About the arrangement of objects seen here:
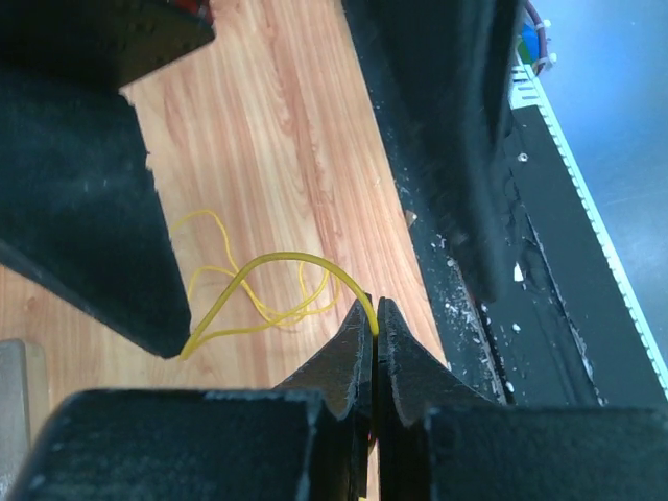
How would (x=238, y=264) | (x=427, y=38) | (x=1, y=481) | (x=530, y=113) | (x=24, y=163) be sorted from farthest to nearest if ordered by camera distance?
(x=530, y=113) → (x=238, y=264) → (x=1, y=481) → (x=24, y=163) → (x=427, y=38)

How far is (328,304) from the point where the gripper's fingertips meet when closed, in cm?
17.7

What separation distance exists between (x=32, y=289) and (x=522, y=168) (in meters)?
0.373

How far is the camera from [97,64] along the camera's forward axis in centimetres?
12.1

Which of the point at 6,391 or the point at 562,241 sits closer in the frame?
the point at 6,391

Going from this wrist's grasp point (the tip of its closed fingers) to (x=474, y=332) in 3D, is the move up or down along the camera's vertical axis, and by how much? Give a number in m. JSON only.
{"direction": "down", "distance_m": 0.043}

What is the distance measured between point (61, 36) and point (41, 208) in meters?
0.039

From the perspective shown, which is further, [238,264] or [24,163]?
[238,264]

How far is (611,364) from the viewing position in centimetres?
31.2

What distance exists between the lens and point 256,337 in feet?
1.022

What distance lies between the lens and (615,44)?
1.448 feet

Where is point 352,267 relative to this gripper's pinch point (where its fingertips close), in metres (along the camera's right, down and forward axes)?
(0.000, -0.006, 0.187)

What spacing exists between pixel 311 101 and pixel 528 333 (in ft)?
0.846

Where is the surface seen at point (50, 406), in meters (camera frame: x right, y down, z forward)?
(-0.170, 0.095, 0.288)

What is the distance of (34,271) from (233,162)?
263 millimetres

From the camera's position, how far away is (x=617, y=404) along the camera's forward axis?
302 millimetres

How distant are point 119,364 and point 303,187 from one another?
6.90 inches

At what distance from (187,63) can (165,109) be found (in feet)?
0.162

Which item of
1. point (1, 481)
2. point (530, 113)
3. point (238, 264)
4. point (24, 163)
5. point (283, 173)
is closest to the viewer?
point (24, 163)

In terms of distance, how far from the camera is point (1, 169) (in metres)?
0.105

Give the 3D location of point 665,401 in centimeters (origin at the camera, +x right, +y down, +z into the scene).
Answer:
(24.4, 11.1, 30.5)

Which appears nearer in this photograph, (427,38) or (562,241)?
(427,38)

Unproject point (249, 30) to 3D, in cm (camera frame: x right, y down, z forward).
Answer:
(-7.4, -19.6, 41.2)

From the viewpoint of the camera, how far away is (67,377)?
29.4 cm

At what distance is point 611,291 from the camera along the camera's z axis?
33.5cm

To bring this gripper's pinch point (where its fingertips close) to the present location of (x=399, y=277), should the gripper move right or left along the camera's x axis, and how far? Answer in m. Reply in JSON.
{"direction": "right", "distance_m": 0.035}

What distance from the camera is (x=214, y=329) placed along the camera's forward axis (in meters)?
0.312
